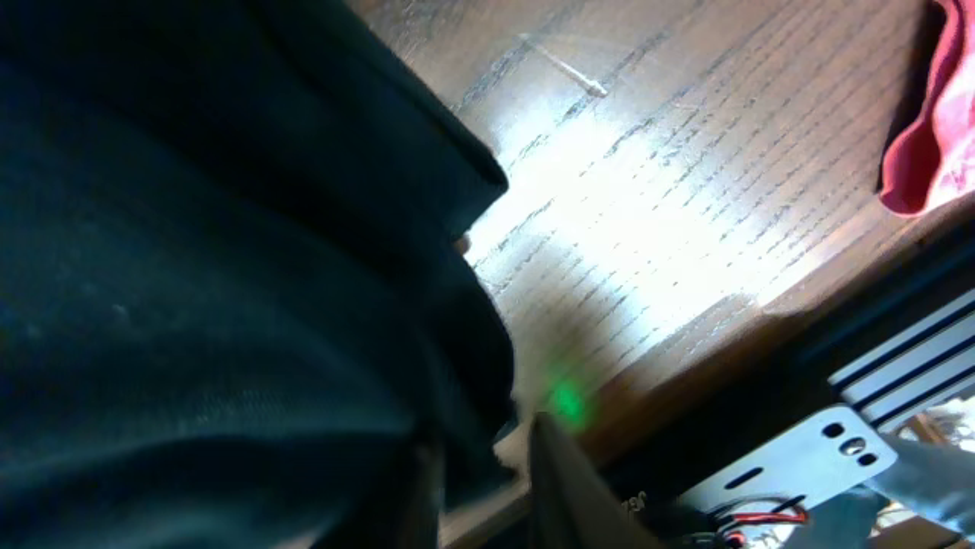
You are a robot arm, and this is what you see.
> tool tip to the black garment at [293, 275], distance please
Answer in a sentence.
The black garment at [293, 275] is located 6.2 cm from the end effector's fingertips.
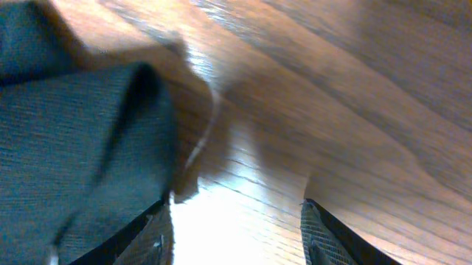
> tool tip to the black garment at [87, 128], distance please
Answer in a sentence.
The black garment at [87, 128] is located 6.3 cm from the end effector's fingertips.
